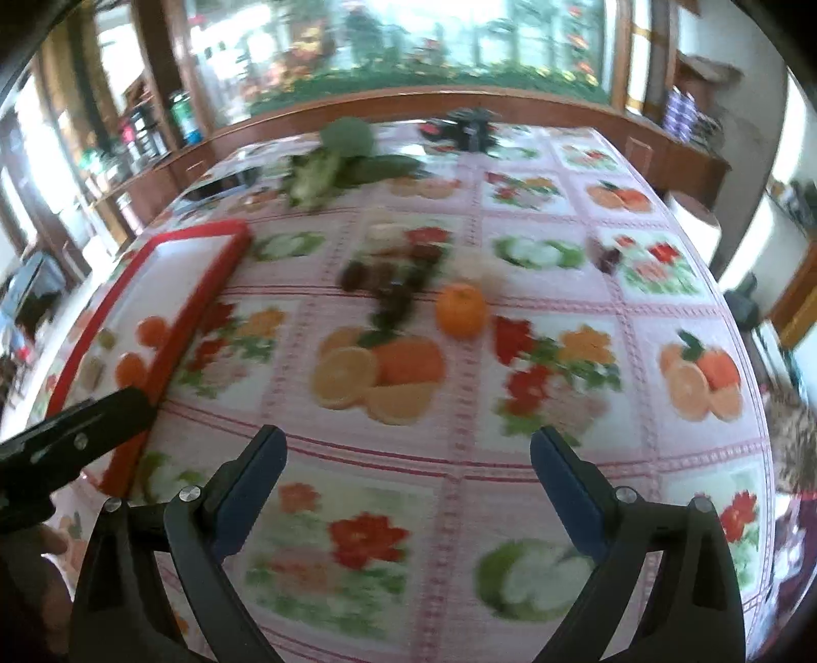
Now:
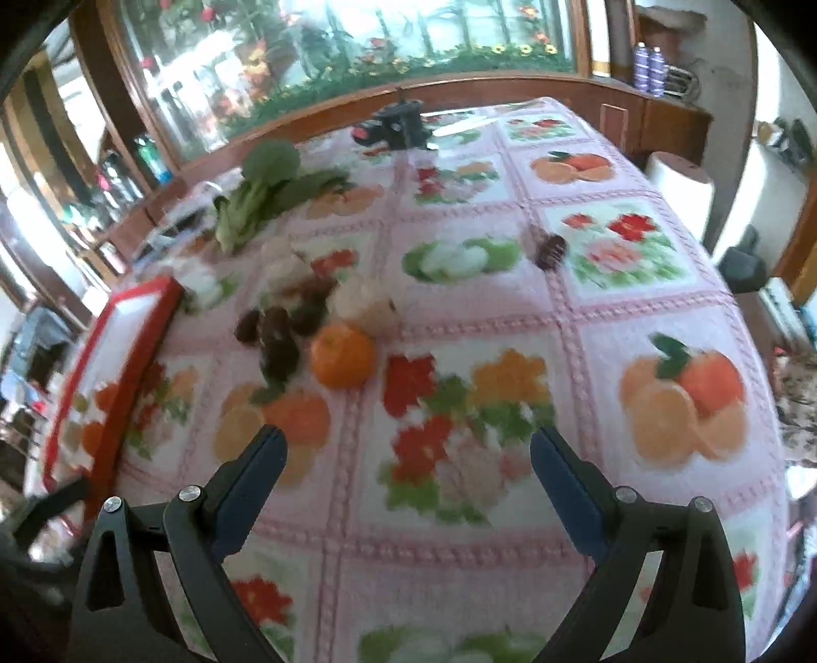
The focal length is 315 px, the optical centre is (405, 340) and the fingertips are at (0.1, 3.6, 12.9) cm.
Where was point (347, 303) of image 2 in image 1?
[471, 268]
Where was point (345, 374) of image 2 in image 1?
[465, 326]
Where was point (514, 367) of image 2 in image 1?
[589, 338]
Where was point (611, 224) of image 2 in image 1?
[649, 248]
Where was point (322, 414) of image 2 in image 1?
[440, 358]
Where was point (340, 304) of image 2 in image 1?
[464, 268]
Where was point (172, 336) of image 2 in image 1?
[239, 280]
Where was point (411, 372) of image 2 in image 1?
[514, 331]
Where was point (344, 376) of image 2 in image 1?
[469, 326]
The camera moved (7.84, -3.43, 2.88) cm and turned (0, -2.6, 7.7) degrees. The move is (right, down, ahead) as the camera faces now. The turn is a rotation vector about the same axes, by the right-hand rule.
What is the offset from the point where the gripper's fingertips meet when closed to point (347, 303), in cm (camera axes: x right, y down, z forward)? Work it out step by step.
Match in image 1: (471, 268)
Lens distortion: small
Corrected for the turn = (471, 268) rotated by (0, 2.6, -7.7) degrees = (476, 258)
Shift in x = 476 - 347 = 129 px
Pixels from centre = 476 - 405 = 71 px
Depth = (focal length * move right - pixels from centre * move ahead) / shift = (315 * 7.84 - 71 * 2.88) / 129 = (2469.6 - 204.48) / 129 = 2265.12 / 129 = 17.6 cm
Right of the camera = (x - centre x) * depth / focal length = (347 - 405) * 17.6 / 315 = -3.2 cm
Down from the camera = (y - centre y) * depth / focal length = (303 - 340) * 17.6 / 315 = -2.1 cm
Offset = (right, down, depth) - fingertips = (-3.2, -2.1, 17.6) - (0.1, 3.6, 12.9) = (-3.3, -5.7, 4.7) cm
Would closing now pinch that exact spot? no
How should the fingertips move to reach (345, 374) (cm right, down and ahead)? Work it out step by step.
Match in image 1: (465, 326)
Lens distortion: small
Corrected for the turn = (465, 326) rotated by (0, 2.6, -7.7) degrees = (477, 317)
Shift in x = 477 - 345 = 132 px
Pixels from centre = 477 - 405 = 72 px
Depth = (focal length * move right - pixels from centre * move ahead) / shift = (315 * 7.84 - 72 * 2.88) / 132 = (2469.6 - 207.36) / 132 = 2262.24 / 132 = 17.1 cm
Right of the camera ~ -3.4 cm
Down from the camera ~ 1.9 cm
Offset = (right, down, depth) - fingertips = (-3.4, 1.9, 17.1) - (0.1, 3.6, 12.9) = (-3.5, -1.7, 4.2) cm
Would closing now pinch that exact spot? no
